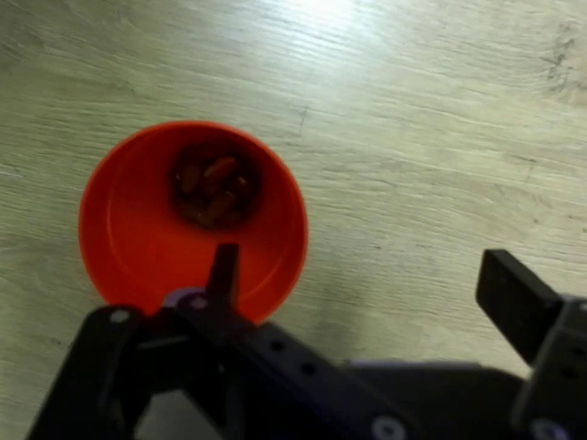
Input: Do you think the point at (213, 330) or the point at (74, 26) is closer to the camera?
a) the point at (74, 26) b) the point at (213, 330)
Output: b
Input: Which is more close to camera, the point at (205, 189) or the point at (431, 300)?
a) the point at (431, 300) b) the point at (205, 189)
Output: b
Input: Depth to the point at (62, 148), please.
a) 14.0 cm b) 26.5 cm
Output: b
Input: How far does the camera sit from the point at (552, 40)?
a) 28.2 cm b) 59.8 cm c) 13.3 cm
Output: a
